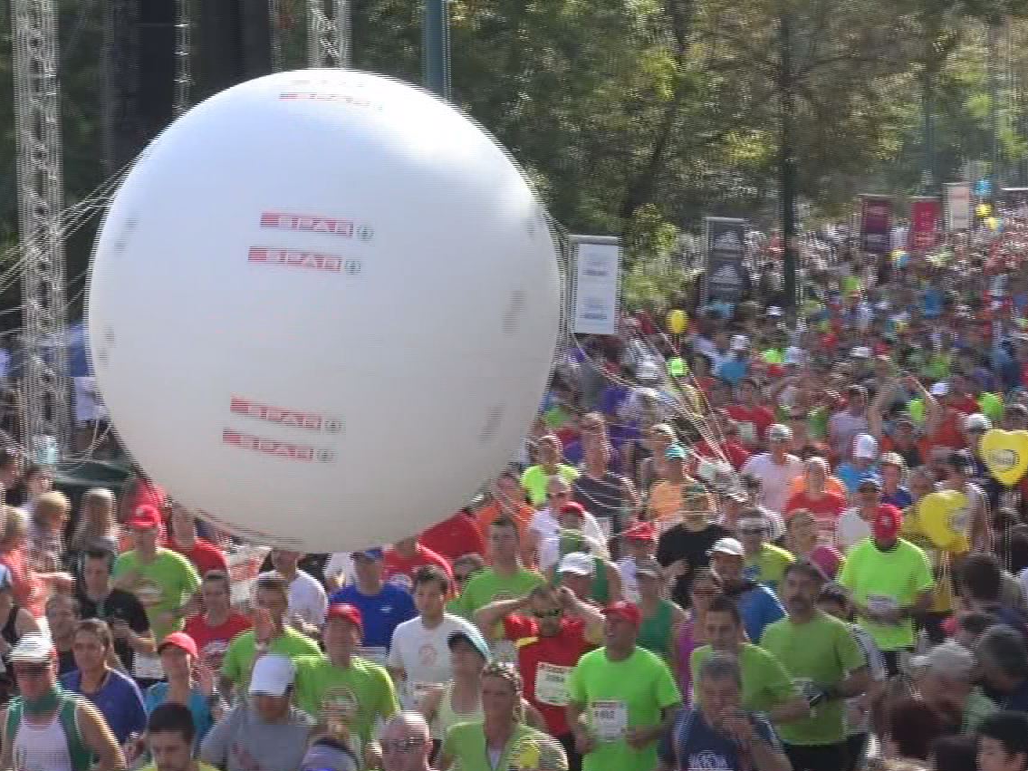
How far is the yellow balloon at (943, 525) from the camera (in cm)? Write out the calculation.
Edge pixels: (944, 488), (944, 551)
Actual span ≈ 34.2 cm
Span in the image = 551 - 488 = 63 px
Focal length ≈ 2450 px
Distance = focal length · actual span / span in the image = 2450 · 34.2 / 63 = 1330.0 cm
